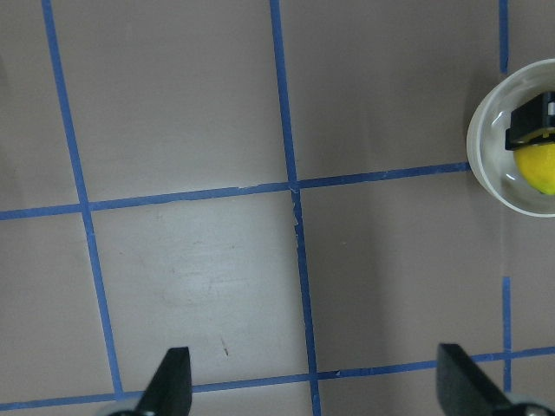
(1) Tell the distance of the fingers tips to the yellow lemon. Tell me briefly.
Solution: It measures 34.6 centimetres.
